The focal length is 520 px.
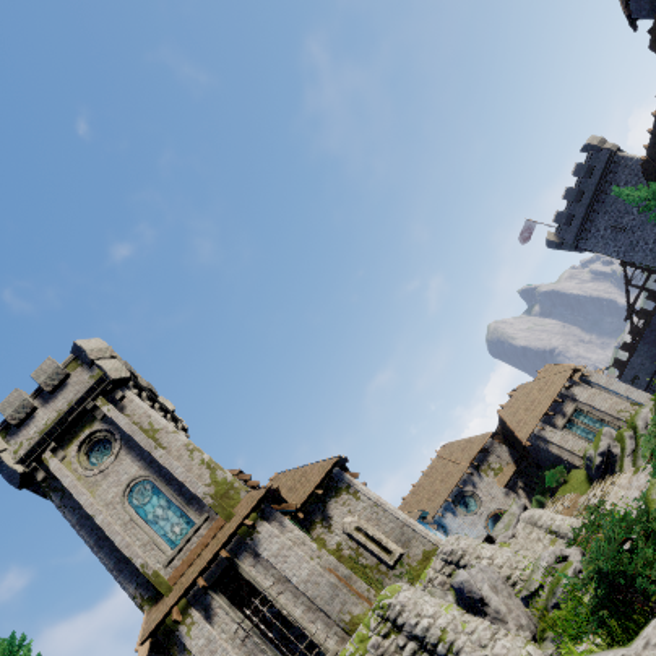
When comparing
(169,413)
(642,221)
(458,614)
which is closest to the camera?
(458,614)

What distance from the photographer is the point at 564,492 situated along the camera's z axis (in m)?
32.6

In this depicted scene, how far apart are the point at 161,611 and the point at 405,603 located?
8826mm

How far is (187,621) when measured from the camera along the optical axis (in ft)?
56.3

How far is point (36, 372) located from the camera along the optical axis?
2610 centimetres

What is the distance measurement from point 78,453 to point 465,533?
26.4m

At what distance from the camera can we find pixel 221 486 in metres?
20.5

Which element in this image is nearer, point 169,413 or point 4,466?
point 4,466

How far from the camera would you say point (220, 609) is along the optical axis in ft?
56.8

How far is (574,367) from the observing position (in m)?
41.9

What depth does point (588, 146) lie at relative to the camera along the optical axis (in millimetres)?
57536

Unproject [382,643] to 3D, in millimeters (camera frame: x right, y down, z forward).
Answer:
(1631, 9566, 14732)

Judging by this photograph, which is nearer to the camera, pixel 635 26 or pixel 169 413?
pixel 169 413

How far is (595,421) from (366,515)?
22.7 meters

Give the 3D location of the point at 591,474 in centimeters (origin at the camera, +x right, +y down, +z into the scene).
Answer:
(1570, 890, 3029)

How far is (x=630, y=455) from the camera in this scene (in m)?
28.0

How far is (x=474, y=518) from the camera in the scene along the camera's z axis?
36580 mm

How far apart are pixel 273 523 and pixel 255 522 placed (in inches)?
26.5

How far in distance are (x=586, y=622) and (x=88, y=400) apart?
76.1ft

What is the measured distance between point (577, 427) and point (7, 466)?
34626mm

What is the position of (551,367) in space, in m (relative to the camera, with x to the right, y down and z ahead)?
(18.71, 3.59, 43.63)

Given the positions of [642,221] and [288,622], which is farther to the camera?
[642,221]

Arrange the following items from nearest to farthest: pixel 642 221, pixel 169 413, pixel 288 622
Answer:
pixel 288 622
pixel 169 413
pixel 642 221
